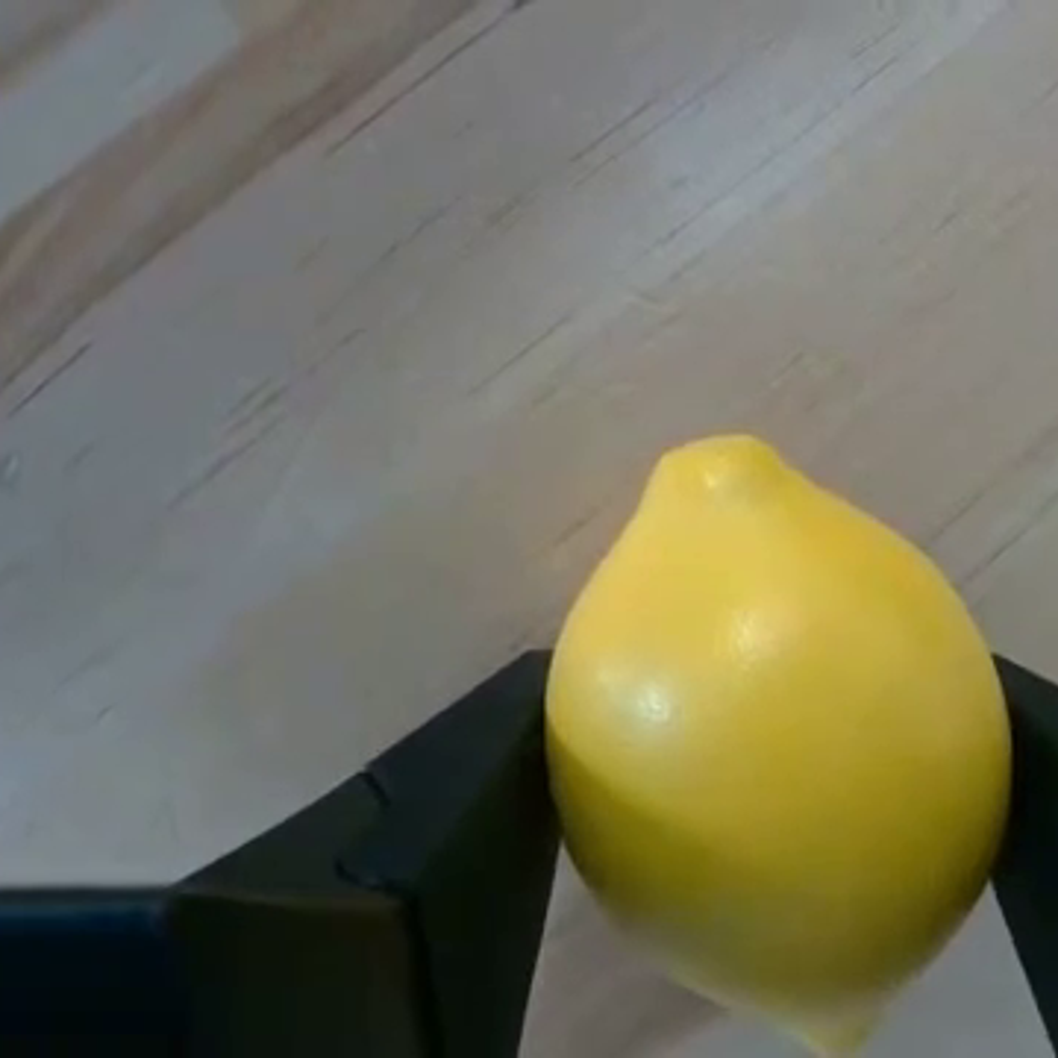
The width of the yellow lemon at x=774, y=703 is 0.04 metres.
